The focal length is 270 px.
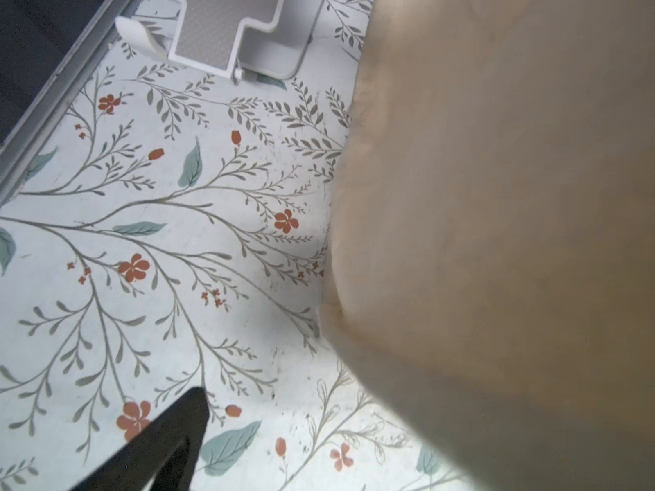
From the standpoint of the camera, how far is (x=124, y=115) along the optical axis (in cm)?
18.7

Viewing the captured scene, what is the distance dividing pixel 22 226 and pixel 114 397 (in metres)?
0.11

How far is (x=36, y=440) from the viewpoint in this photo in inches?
5.78

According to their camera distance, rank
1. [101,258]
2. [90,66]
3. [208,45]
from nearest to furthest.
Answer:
[208,45] < [101,258] < [90,66]

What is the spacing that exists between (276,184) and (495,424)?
0.512ft

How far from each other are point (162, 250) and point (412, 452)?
0.18 m

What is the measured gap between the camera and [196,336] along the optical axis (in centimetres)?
15.9

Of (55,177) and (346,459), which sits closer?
(346,459)

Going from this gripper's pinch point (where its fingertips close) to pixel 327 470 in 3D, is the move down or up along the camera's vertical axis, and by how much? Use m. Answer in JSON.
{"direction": "down", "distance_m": 0.062}

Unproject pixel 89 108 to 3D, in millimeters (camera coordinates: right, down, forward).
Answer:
(-156, -85, 188)

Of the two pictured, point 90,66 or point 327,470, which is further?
point 90,66

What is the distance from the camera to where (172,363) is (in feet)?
0.51

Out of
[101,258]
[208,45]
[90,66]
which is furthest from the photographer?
[90,66]

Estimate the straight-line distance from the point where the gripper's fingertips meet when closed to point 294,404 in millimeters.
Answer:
69

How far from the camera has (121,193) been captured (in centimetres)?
17.6

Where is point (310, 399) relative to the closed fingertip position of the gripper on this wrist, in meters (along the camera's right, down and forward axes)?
(-0.014, 0.030, 0.058)

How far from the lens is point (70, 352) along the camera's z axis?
0.512 ft

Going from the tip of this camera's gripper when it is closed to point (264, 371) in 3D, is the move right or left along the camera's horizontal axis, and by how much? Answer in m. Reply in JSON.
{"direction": "left", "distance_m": 0.039}

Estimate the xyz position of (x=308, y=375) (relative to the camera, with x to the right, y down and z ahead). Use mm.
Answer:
(-10, 68, 156)

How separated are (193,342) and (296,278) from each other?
2.58 inches

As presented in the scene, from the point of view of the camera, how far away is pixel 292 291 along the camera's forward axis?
16.6 cm

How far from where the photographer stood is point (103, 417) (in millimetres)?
150

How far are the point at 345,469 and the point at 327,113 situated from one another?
0.20 meters

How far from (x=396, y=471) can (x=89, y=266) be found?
20.3cm

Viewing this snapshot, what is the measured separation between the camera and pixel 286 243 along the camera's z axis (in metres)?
0.17

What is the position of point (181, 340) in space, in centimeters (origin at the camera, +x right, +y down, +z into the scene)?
(-8.1, 5.0, 15.9)

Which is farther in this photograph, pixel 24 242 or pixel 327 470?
pixel 24 242
